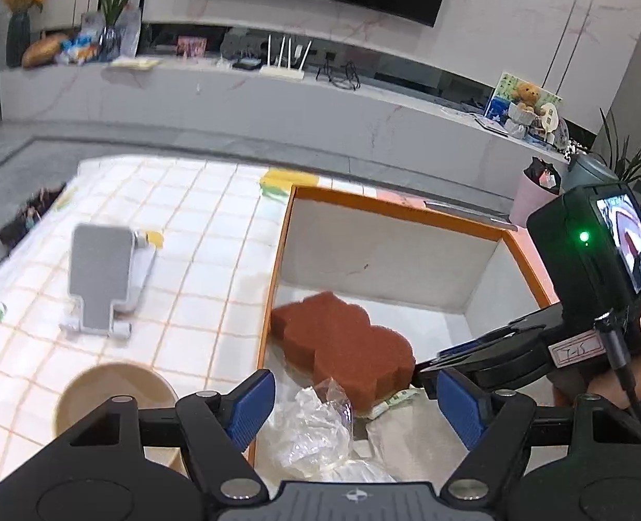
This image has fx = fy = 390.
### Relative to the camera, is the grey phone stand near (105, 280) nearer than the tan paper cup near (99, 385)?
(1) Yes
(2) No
2

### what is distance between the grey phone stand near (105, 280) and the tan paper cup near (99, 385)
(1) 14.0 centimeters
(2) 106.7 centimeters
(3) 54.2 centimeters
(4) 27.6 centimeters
1

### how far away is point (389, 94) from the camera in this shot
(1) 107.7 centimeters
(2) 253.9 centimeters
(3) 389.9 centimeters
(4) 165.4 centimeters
4

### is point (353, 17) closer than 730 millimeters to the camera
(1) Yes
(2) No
2

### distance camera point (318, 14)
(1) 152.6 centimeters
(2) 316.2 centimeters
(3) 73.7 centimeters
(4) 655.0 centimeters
1

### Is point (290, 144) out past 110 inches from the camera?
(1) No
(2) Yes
1

